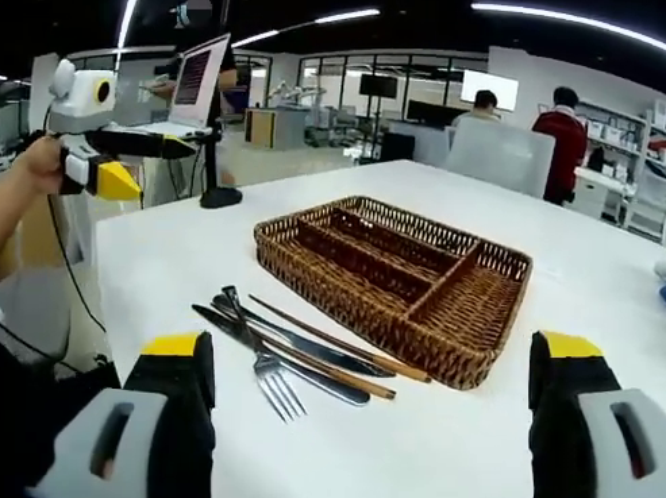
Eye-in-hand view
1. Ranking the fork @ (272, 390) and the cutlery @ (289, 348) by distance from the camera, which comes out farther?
the cutlery
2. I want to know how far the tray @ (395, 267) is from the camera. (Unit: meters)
0.353 meters
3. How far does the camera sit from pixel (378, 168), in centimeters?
106.6 centimeters
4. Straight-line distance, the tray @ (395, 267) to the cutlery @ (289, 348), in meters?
0.163 meters
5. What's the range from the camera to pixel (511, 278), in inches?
15.7 inches
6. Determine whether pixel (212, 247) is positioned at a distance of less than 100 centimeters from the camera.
yes
